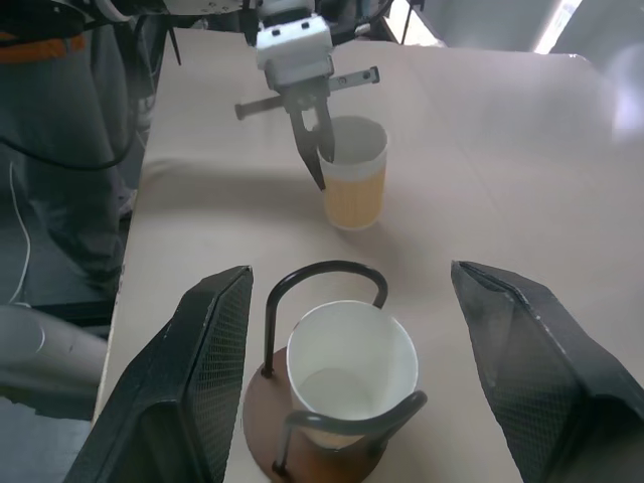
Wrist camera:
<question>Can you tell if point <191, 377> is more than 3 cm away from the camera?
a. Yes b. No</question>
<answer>a. Yes</answer>
